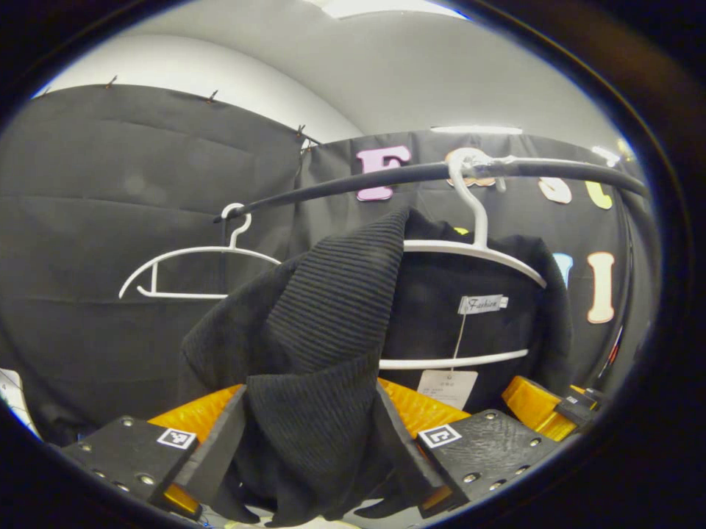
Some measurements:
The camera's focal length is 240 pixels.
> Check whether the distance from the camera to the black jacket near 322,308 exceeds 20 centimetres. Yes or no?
No
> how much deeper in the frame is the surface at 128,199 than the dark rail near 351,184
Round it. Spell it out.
Twenty-eight centimetres
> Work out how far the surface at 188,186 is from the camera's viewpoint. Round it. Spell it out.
Seventy-four centimetres
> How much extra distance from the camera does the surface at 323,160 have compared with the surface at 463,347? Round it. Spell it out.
One hundred four centimetres
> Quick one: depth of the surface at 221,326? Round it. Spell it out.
Thirteen centimetres
